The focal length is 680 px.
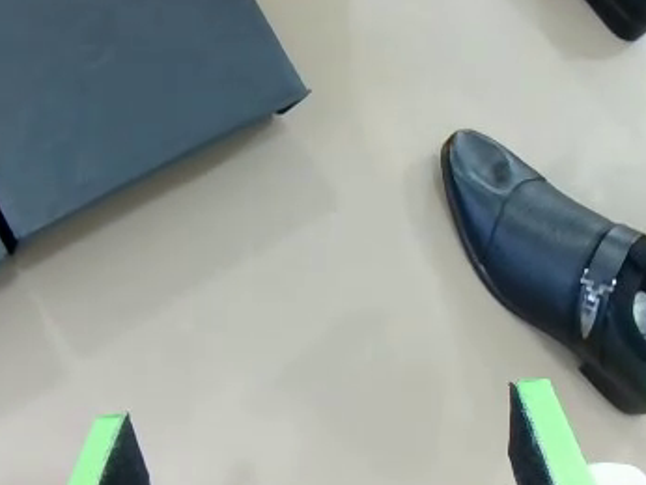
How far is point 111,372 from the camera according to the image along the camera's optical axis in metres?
0.407

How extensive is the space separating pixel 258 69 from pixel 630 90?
413 millimetres

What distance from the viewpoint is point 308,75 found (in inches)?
20.84

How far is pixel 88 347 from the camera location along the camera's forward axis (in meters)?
0.408

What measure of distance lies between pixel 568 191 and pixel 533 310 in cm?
14.0

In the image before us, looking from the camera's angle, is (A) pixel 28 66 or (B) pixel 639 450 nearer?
(A) pixel 28 66

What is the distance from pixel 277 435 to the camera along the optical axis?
0.423 meters

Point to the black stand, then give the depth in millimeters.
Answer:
(68, 45), 386 millimeters

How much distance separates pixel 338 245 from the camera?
0.484 m

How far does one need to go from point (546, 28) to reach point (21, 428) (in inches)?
22.94

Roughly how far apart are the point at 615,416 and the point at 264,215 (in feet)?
1.041

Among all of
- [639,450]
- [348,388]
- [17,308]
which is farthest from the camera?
[639,450]

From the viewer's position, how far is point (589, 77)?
0.624 meters

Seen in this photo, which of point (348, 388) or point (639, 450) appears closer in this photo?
point (348, 388)

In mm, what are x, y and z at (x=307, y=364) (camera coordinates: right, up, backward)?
(-10, -81, -445)

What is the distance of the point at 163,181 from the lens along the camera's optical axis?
463 millimetres

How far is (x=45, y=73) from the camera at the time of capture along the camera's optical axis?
378 millimetres

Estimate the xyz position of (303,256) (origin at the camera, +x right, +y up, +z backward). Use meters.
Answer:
(-0.014, -0.010, -0.472)
